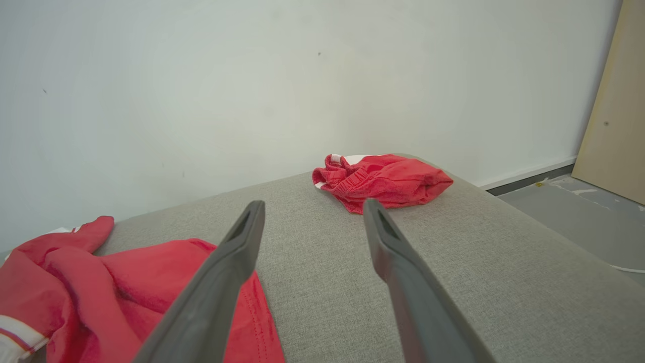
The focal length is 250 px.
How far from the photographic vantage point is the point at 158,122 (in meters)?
0.535

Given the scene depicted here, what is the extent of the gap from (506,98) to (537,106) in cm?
13.2

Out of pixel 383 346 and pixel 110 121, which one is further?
pixel 110 121

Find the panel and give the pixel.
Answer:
(612, 100)

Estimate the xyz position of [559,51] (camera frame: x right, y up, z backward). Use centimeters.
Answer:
(67.4, 42.4, -67.1)

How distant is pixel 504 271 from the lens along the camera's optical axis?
22.7 cm

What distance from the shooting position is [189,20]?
47.1 cm

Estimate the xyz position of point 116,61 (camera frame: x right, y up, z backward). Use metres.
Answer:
(-0.412, 0.275, -0.472)

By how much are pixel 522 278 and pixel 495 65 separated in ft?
2.203

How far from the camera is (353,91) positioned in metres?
0.600

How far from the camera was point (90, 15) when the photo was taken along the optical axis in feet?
1.415

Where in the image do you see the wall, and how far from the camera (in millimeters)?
(201, 75), 517 millimeters

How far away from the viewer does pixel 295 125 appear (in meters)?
0.605

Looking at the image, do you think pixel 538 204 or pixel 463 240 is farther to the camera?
pixel 538 204

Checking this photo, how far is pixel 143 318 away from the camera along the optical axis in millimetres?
195

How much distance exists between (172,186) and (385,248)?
0.652 meters

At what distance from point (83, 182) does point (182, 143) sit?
24.9cm

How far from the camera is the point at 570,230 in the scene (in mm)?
681
